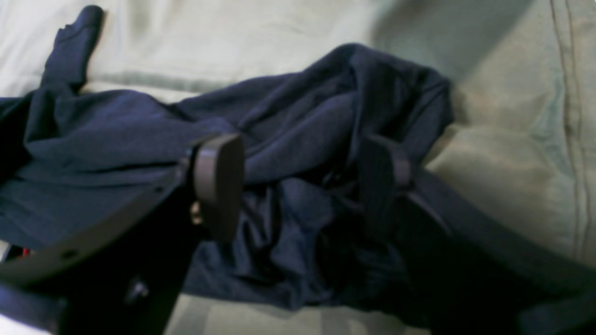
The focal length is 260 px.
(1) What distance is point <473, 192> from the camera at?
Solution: 159 mm.
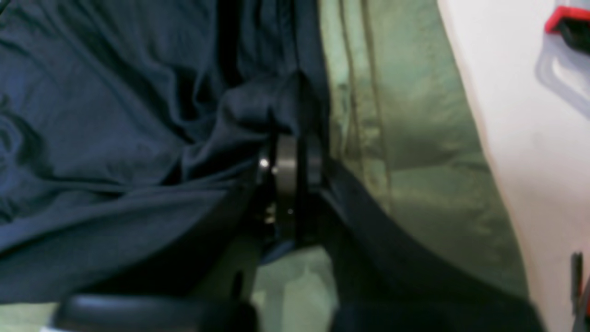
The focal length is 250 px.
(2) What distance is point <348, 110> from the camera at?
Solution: 145 mm.
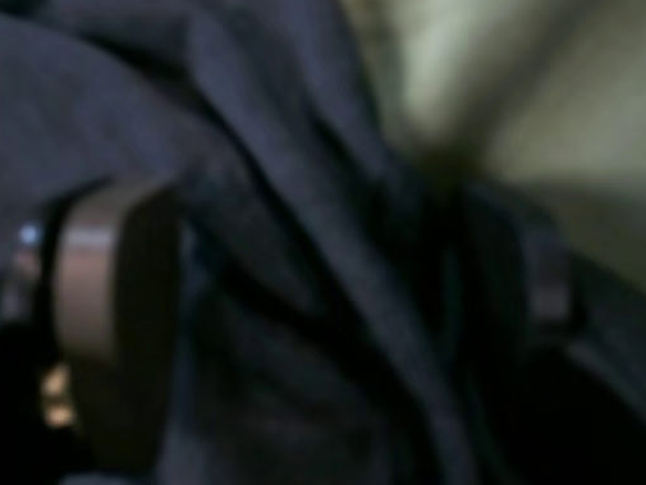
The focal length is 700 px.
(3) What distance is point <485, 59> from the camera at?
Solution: 125 mm.
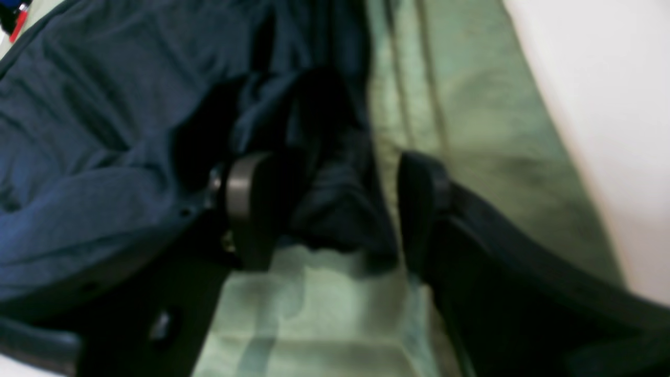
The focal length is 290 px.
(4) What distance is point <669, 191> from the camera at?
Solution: 102 mm.
